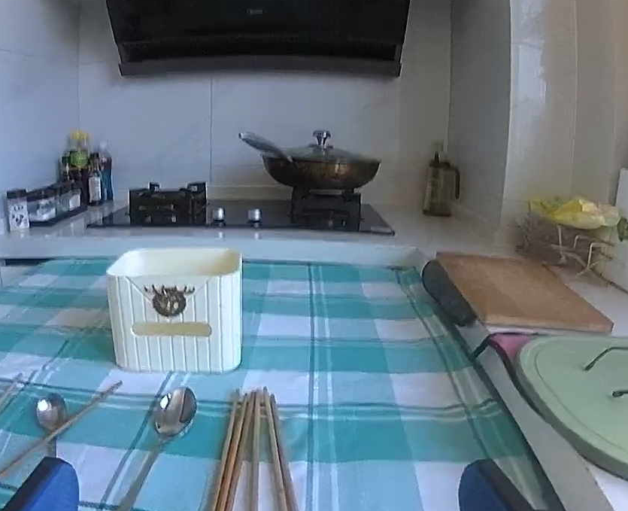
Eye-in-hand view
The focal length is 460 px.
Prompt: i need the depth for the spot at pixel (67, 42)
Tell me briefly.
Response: 1.27 m from the camera.

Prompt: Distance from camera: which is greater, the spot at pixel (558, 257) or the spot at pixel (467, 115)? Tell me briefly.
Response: The spot at pixel (467, 115), I'd say.

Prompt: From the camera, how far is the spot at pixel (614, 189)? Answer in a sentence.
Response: I'd estimate 0.86 m.

